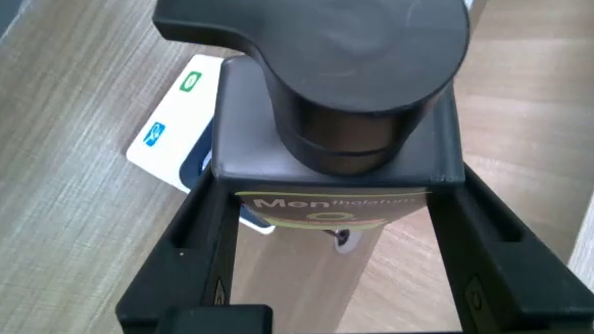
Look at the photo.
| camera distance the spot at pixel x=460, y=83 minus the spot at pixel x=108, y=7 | 31.3cm |
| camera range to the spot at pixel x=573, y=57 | 44.6cm |
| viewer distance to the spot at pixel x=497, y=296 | 7.5cm |
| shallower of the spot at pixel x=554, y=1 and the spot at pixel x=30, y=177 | The spot at pixel x=30, y=177 |
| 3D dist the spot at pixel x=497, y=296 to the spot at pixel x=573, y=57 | 53.0cm |
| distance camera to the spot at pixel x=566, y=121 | 41.8cm |
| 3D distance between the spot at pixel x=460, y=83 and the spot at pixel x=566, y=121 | 16.2cm |
